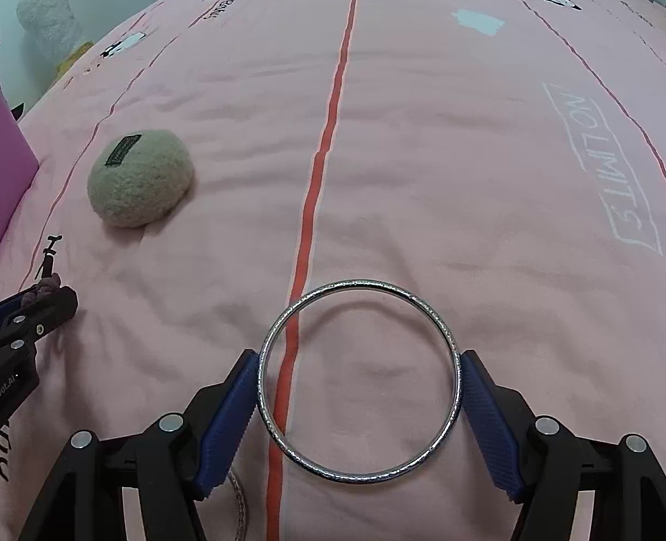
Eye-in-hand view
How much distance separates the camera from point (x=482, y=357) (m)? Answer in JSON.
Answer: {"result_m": 0.117}
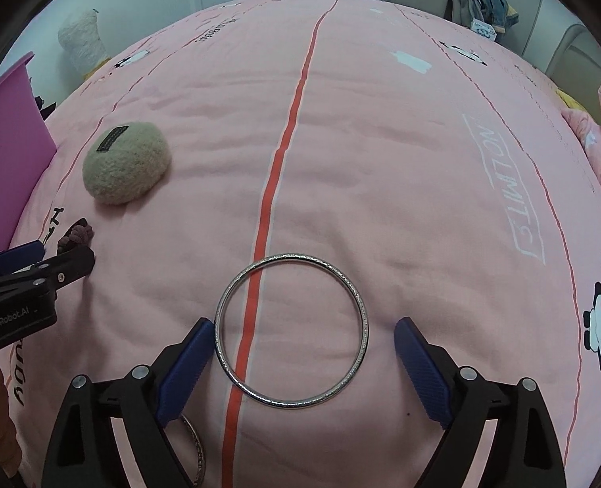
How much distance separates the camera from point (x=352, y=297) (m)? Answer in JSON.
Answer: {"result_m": 0.107}
